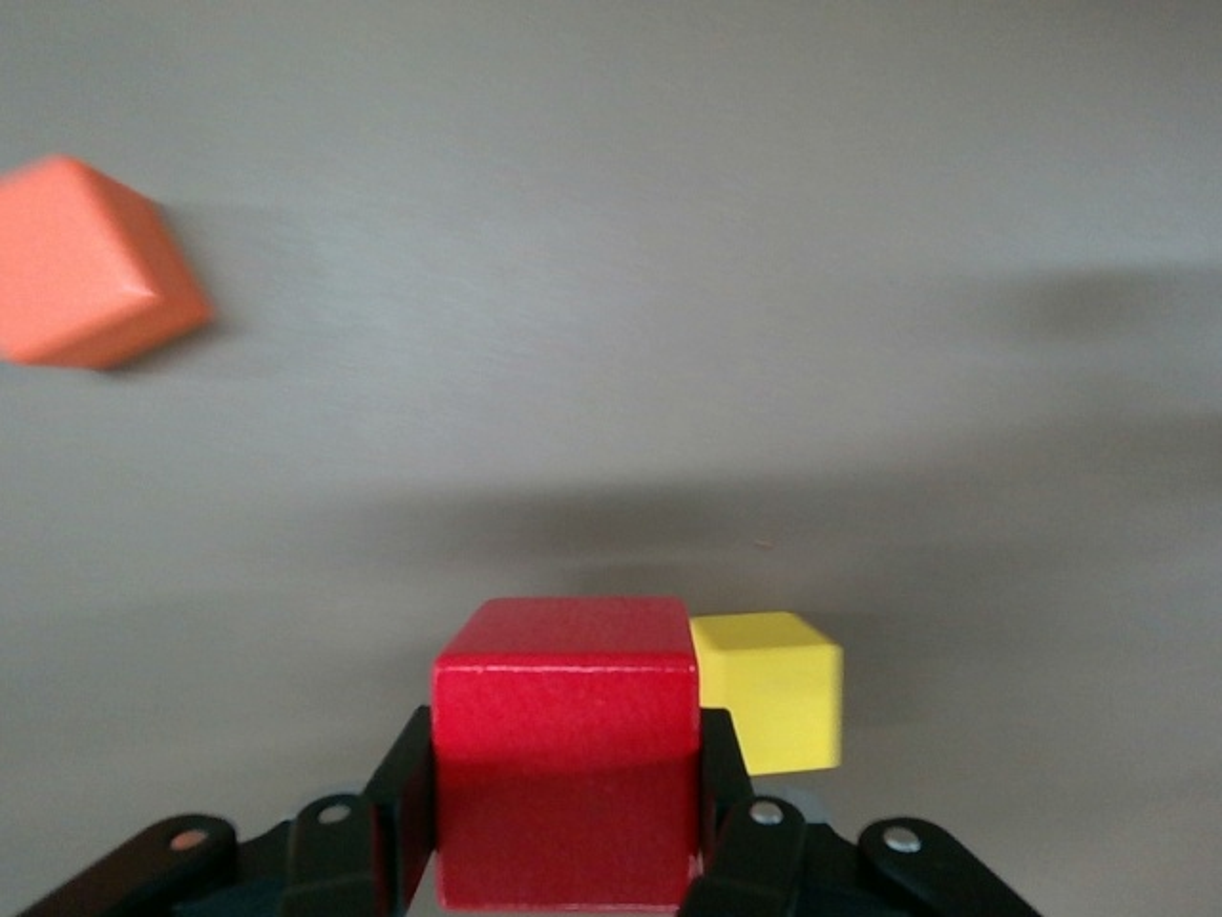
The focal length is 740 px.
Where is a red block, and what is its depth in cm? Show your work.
Location: (566, 698)
Edges: (436, 754), (697, 754)
Size in the image = 697 - 436 = 261 px
True size: about 4.9 cm
Distance from the camera = focal length * true size / size in the image = 740 * 4.9 / 261 = 13.9 cm
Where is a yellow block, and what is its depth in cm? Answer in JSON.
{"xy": [770, 667], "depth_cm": 27.0}
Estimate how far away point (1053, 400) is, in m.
0.335
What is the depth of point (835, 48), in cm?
30.5
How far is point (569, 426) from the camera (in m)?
0.304
